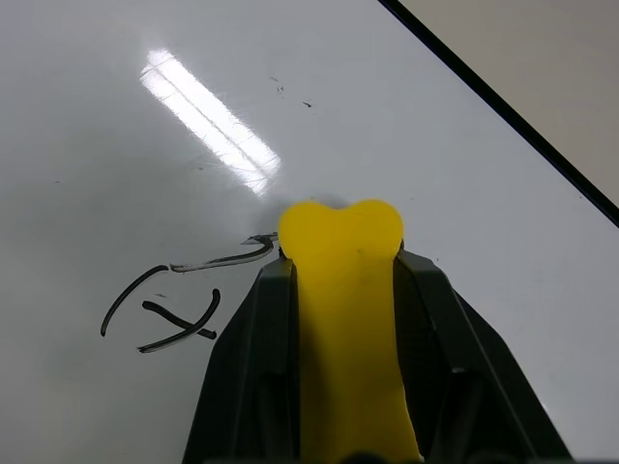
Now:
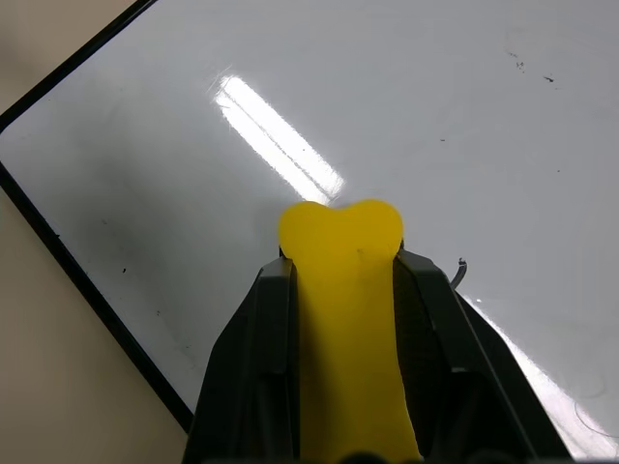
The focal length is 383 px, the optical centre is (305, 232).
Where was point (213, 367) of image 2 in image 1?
on the gripper
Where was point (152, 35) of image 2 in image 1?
out of view
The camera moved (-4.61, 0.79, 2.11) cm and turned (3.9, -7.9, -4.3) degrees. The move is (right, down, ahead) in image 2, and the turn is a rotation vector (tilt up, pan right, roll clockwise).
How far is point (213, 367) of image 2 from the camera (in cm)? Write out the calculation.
In image 1: it moves with the camera, so can't triangulate
Estimated depth ≈ 6.4 cm
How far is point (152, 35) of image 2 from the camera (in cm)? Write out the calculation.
In image 1: out of view, so can't triangulate
Estimated depth ≈ 13.5 cm
